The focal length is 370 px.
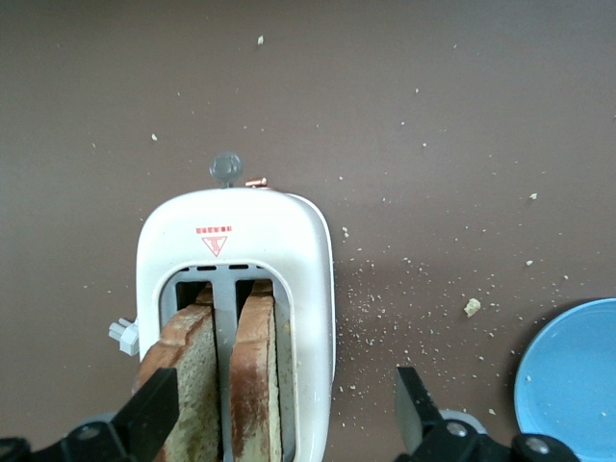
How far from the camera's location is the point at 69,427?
43.2 cm

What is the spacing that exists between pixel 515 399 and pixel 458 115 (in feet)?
0.960

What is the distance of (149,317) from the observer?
25.2cm

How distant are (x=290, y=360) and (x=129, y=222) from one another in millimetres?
270

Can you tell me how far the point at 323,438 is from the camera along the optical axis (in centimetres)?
25.9

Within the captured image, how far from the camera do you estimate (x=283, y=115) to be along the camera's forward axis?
0.397m

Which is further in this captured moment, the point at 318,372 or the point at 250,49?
the point at 250,49

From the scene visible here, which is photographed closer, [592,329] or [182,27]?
[592,329]

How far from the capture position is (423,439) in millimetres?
106

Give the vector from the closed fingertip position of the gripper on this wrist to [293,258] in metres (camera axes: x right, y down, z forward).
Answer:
(-0.002, -0.047, 0.080)

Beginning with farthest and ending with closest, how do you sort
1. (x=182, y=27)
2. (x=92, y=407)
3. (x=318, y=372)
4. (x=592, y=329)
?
(x=92, y=407) > (x=182, y=27) > (x=592, y=329) > (x=318, y=372)

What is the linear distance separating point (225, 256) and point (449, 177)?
25.7 cm

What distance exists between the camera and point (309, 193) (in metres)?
0.399

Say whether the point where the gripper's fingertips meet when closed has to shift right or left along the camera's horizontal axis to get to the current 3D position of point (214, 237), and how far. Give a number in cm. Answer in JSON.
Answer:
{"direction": "left", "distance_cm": 5.3}

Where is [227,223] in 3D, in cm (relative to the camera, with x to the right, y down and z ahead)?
(-5.4, -0.7, 24.3)

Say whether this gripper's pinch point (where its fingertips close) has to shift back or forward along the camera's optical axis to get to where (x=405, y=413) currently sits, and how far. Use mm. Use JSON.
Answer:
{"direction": "back", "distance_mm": 35}

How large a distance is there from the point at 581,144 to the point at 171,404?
17.08 inches

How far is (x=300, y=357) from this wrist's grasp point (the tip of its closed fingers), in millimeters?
83

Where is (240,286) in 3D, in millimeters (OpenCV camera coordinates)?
(-49, 35, 256)

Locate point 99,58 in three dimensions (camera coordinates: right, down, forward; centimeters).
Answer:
(-23.4, -19.6, 40.8)

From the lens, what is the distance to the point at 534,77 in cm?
37.7

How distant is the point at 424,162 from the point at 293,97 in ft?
0.508

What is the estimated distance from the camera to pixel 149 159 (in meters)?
0.409

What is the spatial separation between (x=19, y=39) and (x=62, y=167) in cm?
14.8

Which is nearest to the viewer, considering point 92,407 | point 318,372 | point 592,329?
point 318,372

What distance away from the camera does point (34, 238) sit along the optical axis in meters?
0.423
